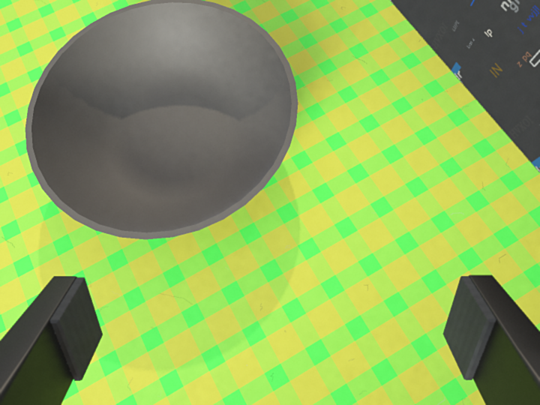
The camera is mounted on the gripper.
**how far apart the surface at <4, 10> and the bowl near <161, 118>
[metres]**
0.139

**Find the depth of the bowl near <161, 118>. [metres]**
0.221

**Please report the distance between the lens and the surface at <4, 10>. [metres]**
0.257

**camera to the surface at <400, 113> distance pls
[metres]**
0.220

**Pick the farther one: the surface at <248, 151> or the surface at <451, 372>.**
surface at <248, 151>

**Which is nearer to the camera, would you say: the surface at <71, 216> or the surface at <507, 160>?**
surface at <71, 216>

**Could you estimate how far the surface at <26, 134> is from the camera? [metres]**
0.187

